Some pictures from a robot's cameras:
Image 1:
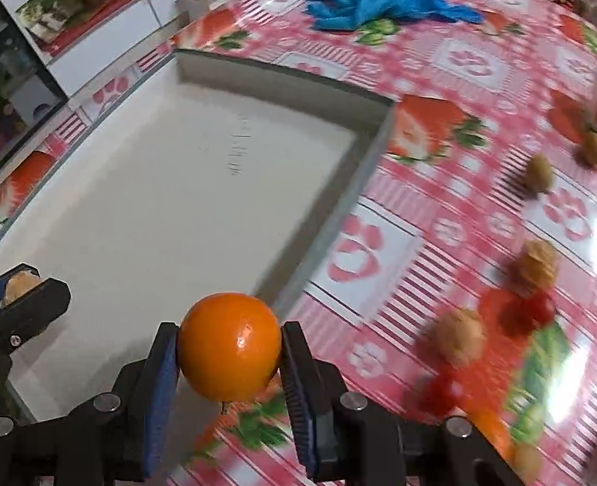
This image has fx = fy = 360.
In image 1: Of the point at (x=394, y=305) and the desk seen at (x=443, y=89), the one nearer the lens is the point at (x=394, y=305).
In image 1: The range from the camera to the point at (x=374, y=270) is twenty-one centimetres.
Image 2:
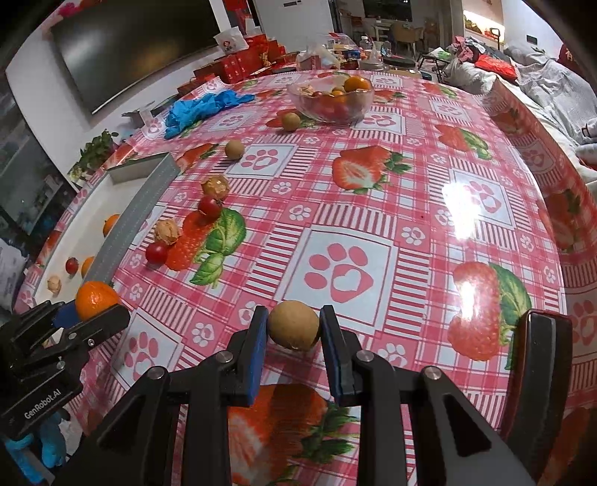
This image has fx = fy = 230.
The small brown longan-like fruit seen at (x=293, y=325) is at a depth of ten centimetres.
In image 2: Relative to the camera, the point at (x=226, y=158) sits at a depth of twenty-eight centimetres.
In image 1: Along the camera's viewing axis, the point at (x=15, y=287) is fourteen centimetres out.
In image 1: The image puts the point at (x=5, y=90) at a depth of ninety-seven centimetres.
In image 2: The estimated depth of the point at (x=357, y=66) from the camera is sixty centimetres.
